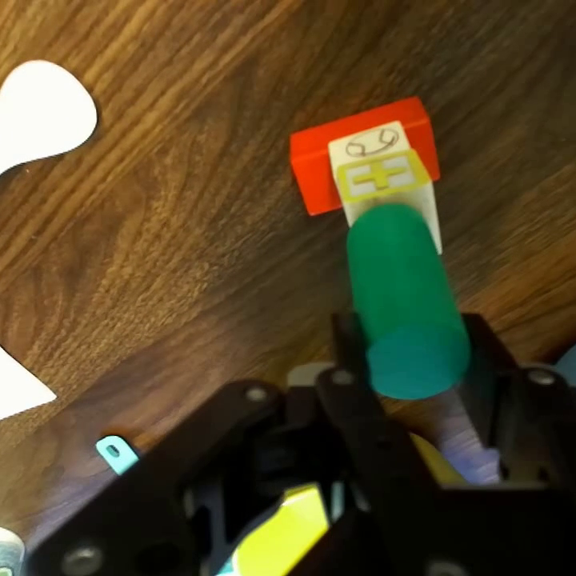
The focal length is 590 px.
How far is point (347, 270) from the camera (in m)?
0.319
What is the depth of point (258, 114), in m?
0.264
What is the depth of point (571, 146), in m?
0.278
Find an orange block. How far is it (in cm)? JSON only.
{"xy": [310, 157], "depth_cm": 24.7}
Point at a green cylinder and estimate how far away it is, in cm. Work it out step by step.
Pixel: (417, 338)
Edges: (356, 312), (450, 290)
Size in pixels = √((450 - 356)² + (312 - 290)²) = 97 px
Physical size ≈ 2.7 cm
Depth = focal length · physical size / size in pixels = 590 · 2.7 / 97 = 16.4 cm
